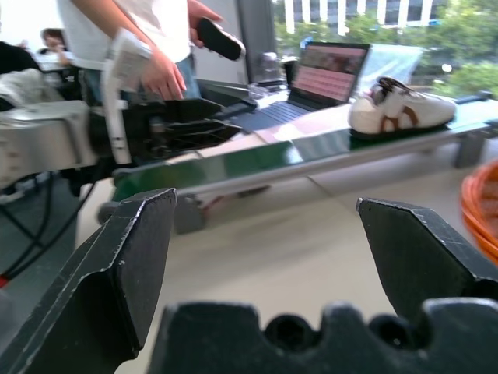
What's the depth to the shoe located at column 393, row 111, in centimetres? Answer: Roughly 43.0cm.
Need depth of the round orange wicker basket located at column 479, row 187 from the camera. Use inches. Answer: 12.9in from the camera.
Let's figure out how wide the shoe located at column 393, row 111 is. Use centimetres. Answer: About 7.5cm across.
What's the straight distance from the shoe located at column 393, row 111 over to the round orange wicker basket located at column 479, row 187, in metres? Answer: Approximately 0.154m.
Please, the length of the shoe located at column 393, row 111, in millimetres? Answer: It measures roughly 155mm.
